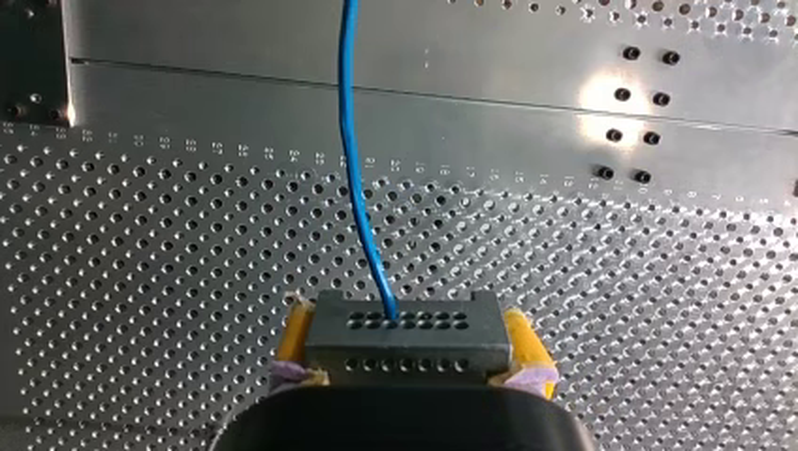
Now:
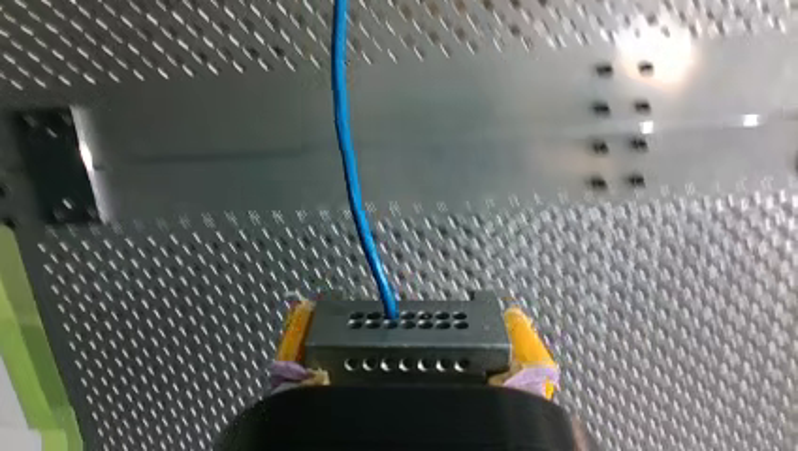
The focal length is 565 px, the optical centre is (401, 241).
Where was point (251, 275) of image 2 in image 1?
[228, 215]
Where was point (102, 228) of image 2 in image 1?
[69, 132]
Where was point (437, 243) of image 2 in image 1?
[432, 210]
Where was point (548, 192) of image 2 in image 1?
[554, 172]
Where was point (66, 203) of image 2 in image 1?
[33, 97]
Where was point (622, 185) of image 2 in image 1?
[628, 177]
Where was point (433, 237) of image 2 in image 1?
[430, 203]
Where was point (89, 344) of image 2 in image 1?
[28, 265]
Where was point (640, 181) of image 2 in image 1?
[647, 177]
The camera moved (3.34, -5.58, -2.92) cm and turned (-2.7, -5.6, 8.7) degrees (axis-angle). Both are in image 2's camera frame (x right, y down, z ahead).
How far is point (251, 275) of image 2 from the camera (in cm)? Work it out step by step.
Match in image 1: (228, 215)
Lens distortion: small
Corrected for the turn = (228, 215) rotated by (2.7, 5.6, -8.7) degrees = (282, 211)
Parallax in y = 211 - 275 = -64 px
Pixels from centre = 211 - 241 = -30 px
Depth = (focal length × move down - pixels from centre × move ahead) / parallax = (565 × (-5.58) - (-30) × (-2.92)) / (-64) = (-3152.7 - 87.6) / (-64) = -3240.3 / (-64) = 50.6 cm
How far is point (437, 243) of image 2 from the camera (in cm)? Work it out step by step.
Match in image 1: (432, 210)
Lens distortion: small
Corrected for the turn = (432, 210) rotated by (2.7, 5.6, -8.7) degrees = (481, 174)
Parallax in y = 174 - 243 = -69 px
Pixels from centre = 174 - 241 = -67 px
Depth = (focal length × move down - pixels from centre × move ahead) / parallax = (565 × (-5.58) - (-67) × (-2.92)) / (-69) = (-3152.7 - 195.64) / (-69) = -3348.34 / (-69) = 48.5 cm
